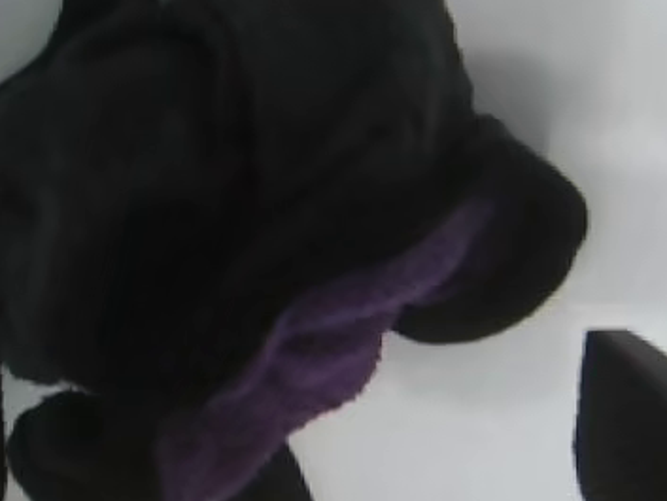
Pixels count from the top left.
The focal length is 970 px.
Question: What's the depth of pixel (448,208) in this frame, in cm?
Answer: roughly 13.1 cm

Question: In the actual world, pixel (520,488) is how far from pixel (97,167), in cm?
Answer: roughly 9.5 cm

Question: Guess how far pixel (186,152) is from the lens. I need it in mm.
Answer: roughly 130 mm

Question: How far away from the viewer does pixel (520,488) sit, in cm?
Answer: roughly 17.7 cm

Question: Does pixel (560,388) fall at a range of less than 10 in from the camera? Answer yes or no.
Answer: yes

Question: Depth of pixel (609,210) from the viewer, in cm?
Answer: roughly 16.2 cm

